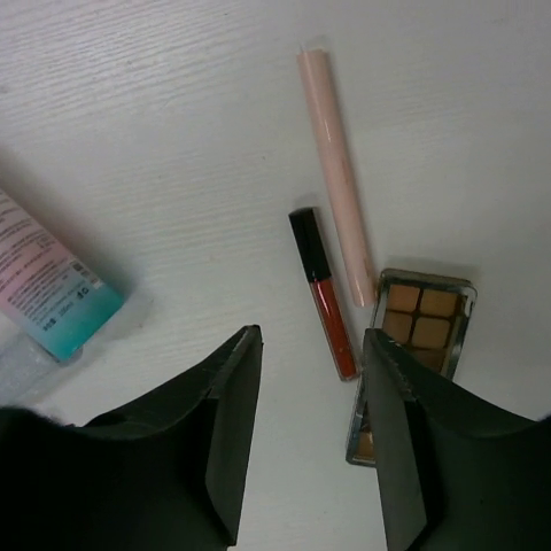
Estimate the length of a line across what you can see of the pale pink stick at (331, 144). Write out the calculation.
Physical size ≈ 12.9 cm
Endpoints: (310, 51), (367, 304)
Size in pixels = √((367 − 310)² + (304 − 51)²) = 259 px
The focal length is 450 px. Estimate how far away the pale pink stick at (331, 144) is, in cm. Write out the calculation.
Distance = focal length × physical size ÷ size in pixels = 450 × 12.9 ÷ 259 = 22.4 cm
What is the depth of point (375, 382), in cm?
11.5
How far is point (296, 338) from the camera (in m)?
0.263
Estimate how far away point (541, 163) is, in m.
0.222
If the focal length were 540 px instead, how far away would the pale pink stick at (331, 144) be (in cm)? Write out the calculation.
Distance = focal length × physical size ÷ size in pixels = 540 × 12.9 ÷ 259 = 26.9 cm
